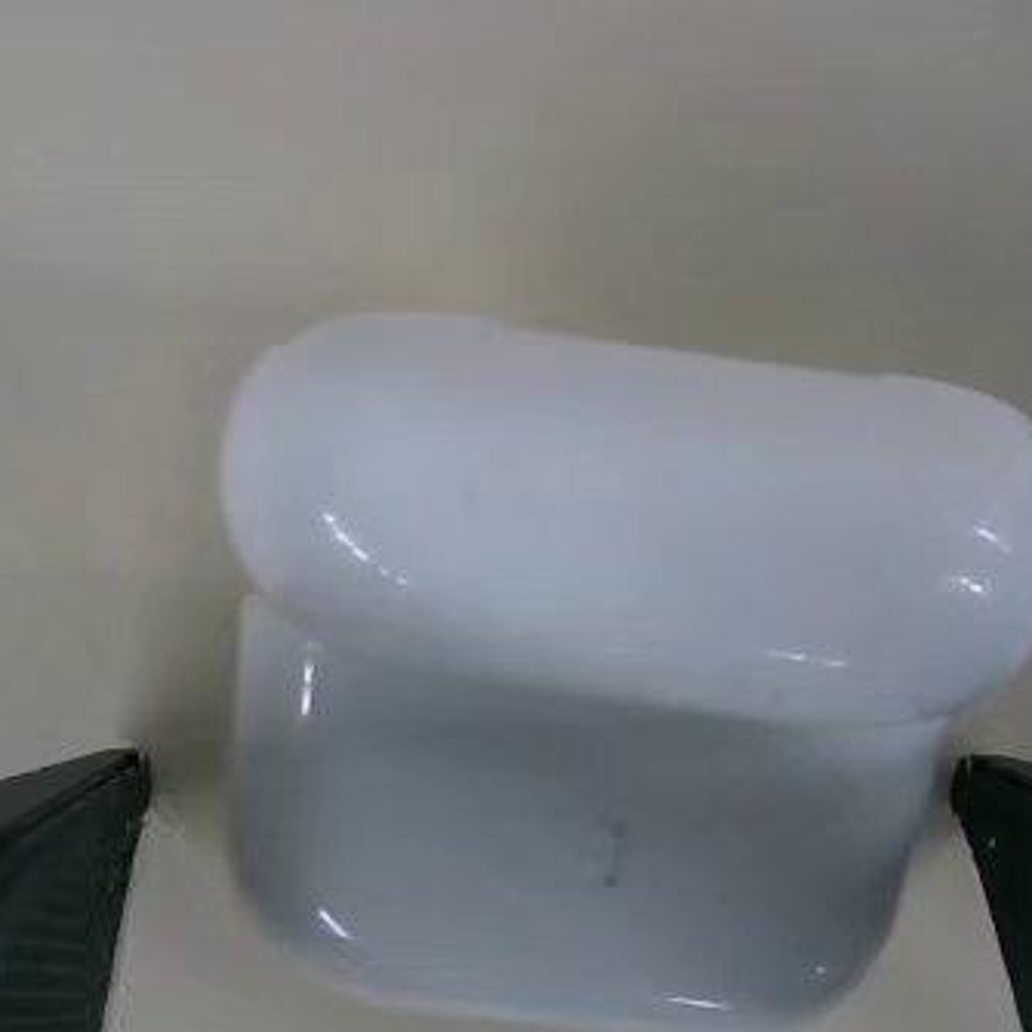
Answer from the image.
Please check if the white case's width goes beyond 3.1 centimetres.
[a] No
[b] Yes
b
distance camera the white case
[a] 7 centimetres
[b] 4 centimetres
a
